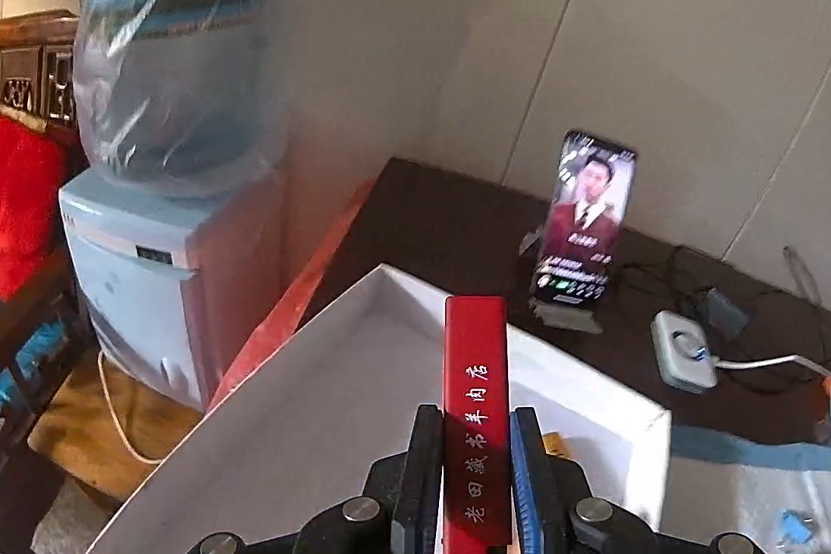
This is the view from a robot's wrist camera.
the phone size along longest axis: 16.0 centimetres
the phone vs the red rectangular bar nearer camera: the red rectangular bar
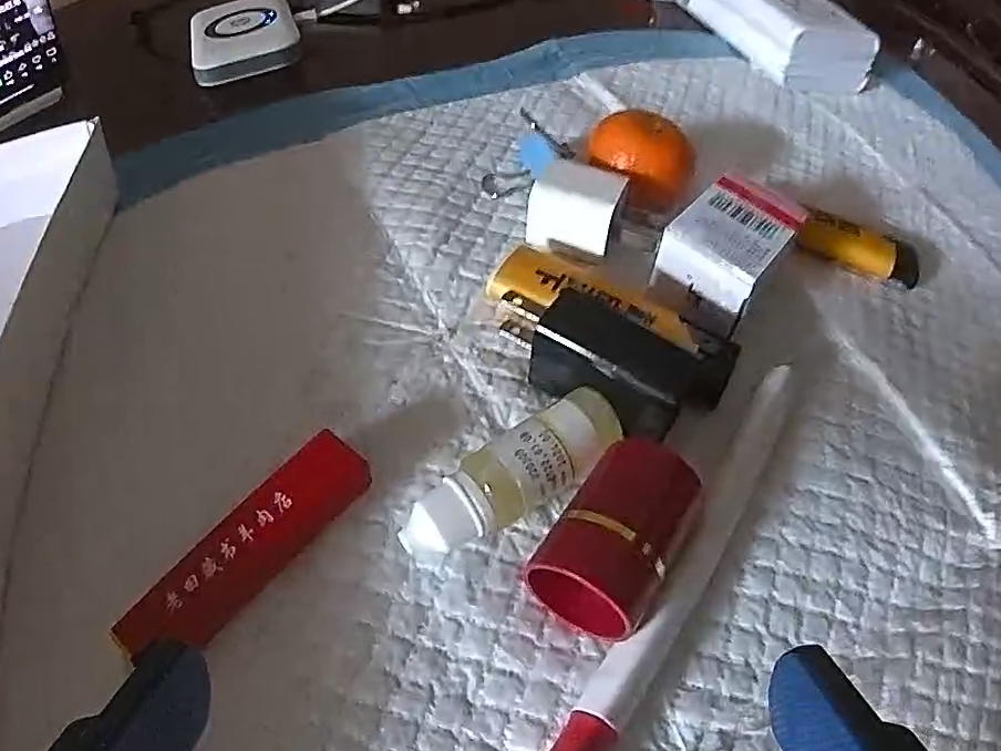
the white plastic bottle at x=554, y=446 size along longest axis: 6.2 centimetres
